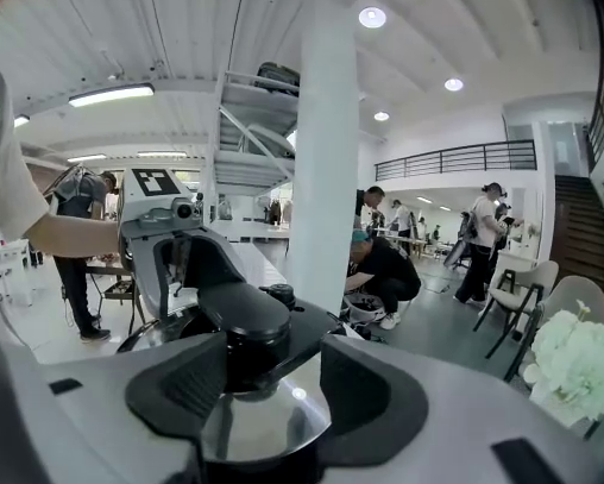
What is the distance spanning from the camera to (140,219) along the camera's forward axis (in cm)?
14.9

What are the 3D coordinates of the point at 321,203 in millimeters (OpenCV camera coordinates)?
(89, -169, 799)

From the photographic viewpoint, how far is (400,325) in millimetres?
1566

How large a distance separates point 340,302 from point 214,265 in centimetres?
84.8

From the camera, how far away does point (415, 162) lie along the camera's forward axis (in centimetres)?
552.1

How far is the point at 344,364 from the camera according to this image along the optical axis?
0.231ft

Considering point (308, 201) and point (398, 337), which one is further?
point (398, 337)

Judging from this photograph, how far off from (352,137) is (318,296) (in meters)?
0.796

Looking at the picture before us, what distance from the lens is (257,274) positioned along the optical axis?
1434 mm

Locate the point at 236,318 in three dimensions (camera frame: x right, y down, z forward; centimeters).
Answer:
(-4.6, 5.5, 11.7)

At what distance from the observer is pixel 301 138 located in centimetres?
85.5

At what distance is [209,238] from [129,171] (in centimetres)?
13.2

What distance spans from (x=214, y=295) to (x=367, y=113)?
24.362 ft

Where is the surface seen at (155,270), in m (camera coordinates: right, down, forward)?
(-0.128, 0.025, 0.126)

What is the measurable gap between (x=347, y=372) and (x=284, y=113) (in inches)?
56.59

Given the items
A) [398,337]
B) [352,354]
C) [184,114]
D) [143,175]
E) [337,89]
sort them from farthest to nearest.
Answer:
1. [184,114]
2. [398,337]
3. [337,89]
4. [143,175]
5. [352,354]

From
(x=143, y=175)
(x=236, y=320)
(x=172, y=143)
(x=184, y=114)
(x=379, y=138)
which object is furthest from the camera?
(x=379, y=138)

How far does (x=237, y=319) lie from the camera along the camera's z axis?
116 mm

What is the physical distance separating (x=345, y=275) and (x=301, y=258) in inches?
10.01

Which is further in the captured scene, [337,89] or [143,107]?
[143,107]

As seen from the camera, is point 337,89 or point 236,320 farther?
point 337,89

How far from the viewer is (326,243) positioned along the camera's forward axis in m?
0.837

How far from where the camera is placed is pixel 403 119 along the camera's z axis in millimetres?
5439
